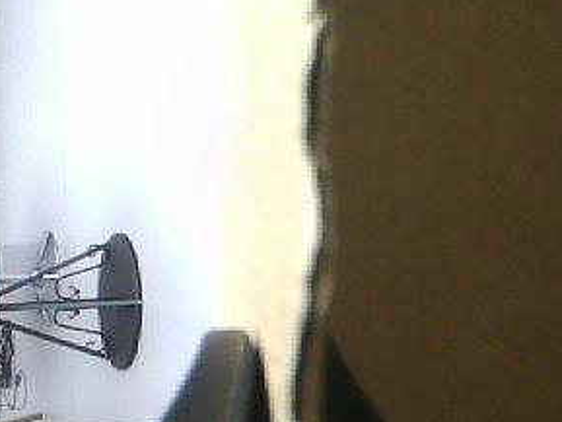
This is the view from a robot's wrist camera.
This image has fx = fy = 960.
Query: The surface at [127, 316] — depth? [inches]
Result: 136.1 inches
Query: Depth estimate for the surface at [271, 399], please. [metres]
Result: 0.103 metres
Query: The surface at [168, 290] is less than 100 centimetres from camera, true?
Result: no
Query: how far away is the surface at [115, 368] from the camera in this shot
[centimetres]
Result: 351.8 centimetres
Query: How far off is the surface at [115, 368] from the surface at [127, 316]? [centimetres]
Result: 20.9 centimetres
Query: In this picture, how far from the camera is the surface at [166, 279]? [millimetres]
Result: 3205 millimetres
